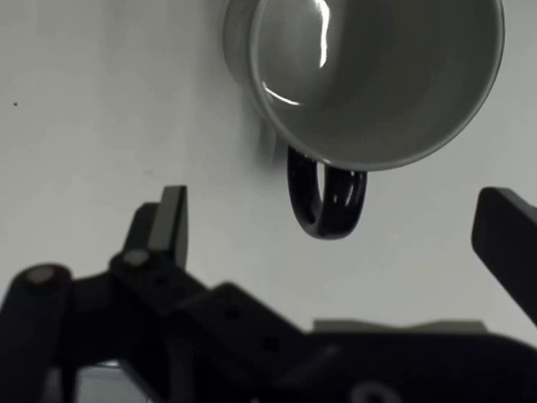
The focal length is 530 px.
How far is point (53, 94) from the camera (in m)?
0.26
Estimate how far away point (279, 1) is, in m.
0.26
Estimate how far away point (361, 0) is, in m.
0.26
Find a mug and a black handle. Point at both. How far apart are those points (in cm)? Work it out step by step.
Mug: at (364, 26), depth ~ 26.1 cm
Black handle: at (328, 217), depth ~ 22.4 cm
Difference across the image ~ 9.2 cm
Depth difference = 26.1 - 22.4 = 3.7 cm
Total distance = sqrt(difference across the image**2 + depth difference**2) = sqrt(9.2**2 + 3.7**2) = 9.9 cm
